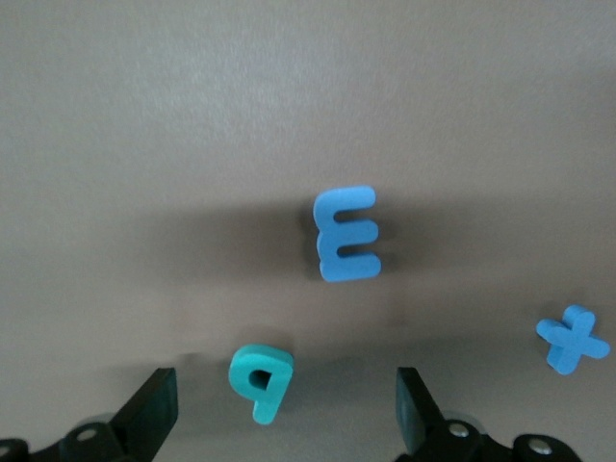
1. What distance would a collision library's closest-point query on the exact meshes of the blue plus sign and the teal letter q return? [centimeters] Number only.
10.7
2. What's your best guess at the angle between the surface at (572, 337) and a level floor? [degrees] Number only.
7
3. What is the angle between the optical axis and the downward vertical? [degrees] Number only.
11
